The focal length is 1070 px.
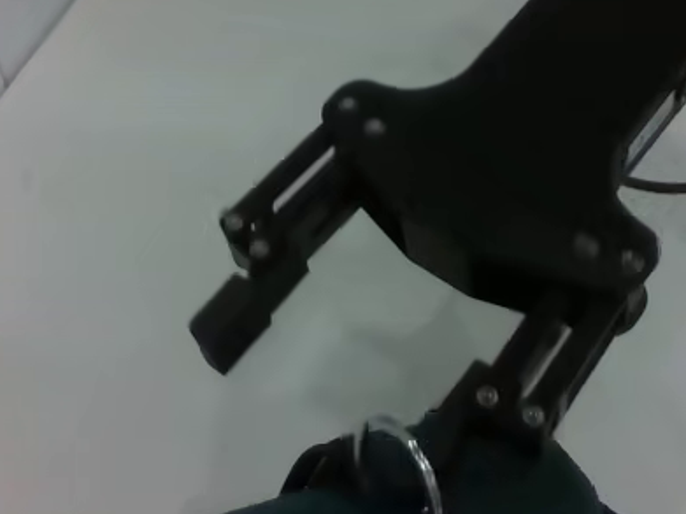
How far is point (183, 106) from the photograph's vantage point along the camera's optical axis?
23.17 inches

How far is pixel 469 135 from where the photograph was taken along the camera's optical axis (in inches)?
9.12

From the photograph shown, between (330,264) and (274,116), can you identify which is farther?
(274,116)

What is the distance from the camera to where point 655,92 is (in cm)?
23.9

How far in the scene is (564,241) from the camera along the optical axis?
8.50 inches

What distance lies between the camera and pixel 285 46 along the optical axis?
0.616m

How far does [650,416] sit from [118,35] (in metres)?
0.381

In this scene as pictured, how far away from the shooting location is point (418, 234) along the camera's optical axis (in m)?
0.228

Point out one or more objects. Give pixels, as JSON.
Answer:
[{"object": "ring", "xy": [397, 460]}]

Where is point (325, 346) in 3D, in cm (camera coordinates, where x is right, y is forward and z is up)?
(-0.8, 46.8, -3.9)

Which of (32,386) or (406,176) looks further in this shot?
(32,386)

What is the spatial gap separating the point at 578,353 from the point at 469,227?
1.31 inches

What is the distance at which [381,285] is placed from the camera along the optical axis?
0.489 metres

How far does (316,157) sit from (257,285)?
33 millimetres

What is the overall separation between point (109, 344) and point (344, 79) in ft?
0.680

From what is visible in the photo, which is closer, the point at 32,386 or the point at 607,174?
the point at 607,174

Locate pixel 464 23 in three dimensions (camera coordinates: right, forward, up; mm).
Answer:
(70, 616, 135)

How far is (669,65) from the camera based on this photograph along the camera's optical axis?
0.804ft
